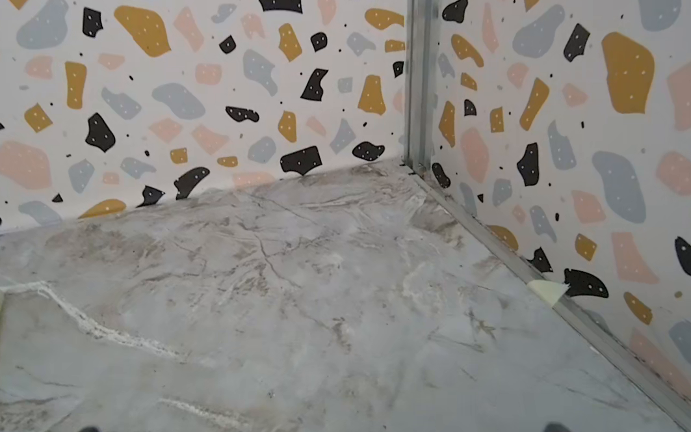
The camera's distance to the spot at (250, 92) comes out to 545 mm.
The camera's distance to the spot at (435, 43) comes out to 566 mm.
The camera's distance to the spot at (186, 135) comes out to 541 mm.
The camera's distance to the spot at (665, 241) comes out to 338 mm.
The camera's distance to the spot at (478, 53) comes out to 497 mm.
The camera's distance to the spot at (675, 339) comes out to 343 mm.
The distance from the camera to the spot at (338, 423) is 277 mm.
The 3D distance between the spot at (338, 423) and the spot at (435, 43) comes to 455 mm.
